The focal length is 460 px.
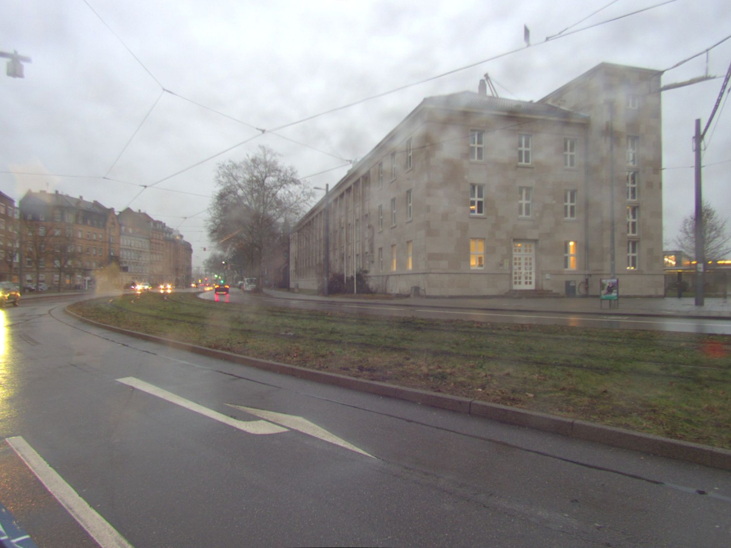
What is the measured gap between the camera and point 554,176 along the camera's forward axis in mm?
32056

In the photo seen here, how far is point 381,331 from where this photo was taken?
1272cm

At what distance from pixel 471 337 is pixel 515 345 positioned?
169 cm

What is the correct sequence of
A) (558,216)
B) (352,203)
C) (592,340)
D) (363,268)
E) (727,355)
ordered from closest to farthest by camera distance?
(727,355) < (592,340) < (558,216) < (363,268) < (352,203)

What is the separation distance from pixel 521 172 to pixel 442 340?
2393 centimetres

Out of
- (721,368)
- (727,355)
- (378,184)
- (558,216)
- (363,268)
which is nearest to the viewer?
(721,368)

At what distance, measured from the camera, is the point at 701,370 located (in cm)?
668

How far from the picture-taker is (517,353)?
8.69m

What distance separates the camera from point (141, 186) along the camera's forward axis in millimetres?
20449

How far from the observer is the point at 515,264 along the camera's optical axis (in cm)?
3145

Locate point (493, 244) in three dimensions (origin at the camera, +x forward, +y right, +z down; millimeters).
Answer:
(30595, 8458, -1889)

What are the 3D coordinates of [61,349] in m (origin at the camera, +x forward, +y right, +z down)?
(9.97, -6.83, 1.64)

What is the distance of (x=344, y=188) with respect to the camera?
50486 millimetres

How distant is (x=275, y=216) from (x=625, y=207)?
3977 centimetres

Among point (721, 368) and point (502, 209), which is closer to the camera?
point (721, 368)

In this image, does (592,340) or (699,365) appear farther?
(592,340)

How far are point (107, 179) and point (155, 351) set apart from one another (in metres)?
13.4

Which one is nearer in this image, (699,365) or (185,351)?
(699,365)

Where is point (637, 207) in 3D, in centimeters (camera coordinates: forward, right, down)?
(3241, 1877, -450)

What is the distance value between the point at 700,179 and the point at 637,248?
10083 mm

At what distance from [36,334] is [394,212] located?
26174mm

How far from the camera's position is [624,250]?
31680 mm

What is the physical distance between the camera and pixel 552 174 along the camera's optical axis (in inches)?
1261
